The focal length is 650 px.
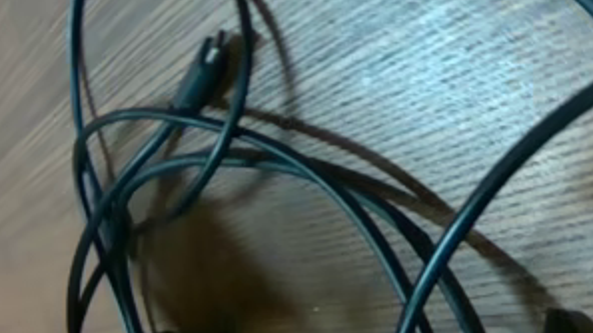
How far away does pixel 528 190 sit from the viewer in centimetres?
12.8

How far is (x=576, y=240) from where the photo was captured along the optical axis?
4.84 inches

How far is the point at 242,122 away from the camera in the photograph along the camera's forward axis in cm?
18.9

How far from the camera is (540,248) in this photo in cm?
13.0

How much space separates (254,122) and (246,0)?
0.111ft

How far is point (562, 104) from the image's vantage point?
4.46 inches

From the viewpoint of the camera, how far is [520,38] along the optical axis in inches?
4.72

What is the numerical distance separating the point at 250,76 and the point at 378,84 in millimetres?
45

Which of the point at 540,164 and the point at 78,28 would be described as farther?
the point at 78,28

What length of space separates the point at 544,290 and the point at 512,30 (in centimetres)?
5.4

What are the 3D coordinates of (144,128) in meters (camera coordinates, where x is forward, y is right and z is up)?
(0.227, -0.050, 0.013)

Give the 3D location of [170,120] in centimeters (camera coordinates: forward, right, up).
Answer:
(20.4, -3.7, 1.4)

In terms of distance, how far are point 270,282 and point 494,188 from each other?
9.0 cm

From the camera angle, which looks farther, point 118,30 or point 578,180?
point 118,30

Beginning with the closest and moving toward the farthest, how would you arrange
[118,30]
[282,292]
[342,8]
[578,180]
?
[578,180]
[342,8]
[282,292]
[118,30]

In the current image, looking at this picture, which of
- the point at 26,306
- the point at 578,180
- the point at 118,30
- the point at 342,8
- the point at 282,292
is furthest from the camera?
the point at 26,306

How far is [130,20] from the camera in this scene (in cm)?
21.8

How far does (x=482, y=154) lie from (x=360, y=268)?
0.167 ft

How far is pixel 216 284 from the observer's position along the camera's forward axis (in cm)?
22.0

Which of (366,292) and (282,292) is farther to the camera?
(282,292)

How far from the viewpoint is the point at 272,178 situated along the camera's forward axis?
18.6cm

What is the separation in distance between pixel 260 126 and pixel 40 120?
13.9 centimetres

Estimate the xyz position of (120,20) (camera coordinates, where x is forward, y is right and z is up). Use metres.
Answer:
(0.222, -0.057, 0.049)
